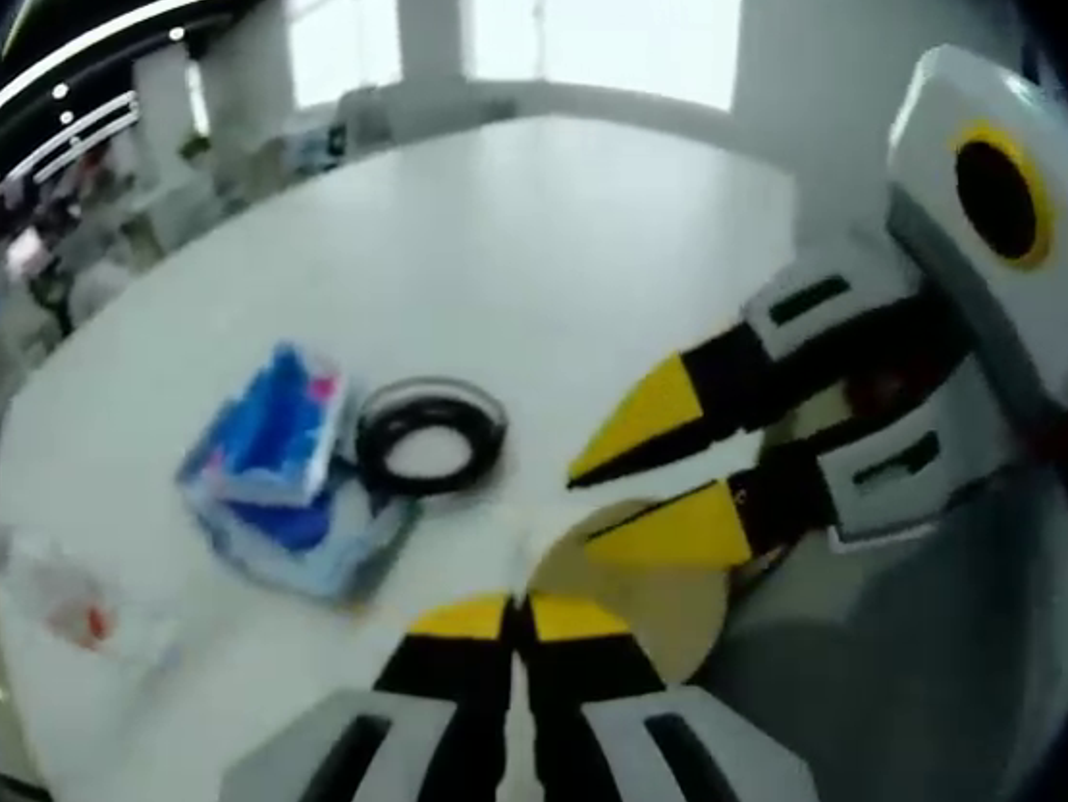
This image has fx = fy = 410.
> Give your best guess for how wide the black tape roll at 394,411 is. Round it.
0.11 m.
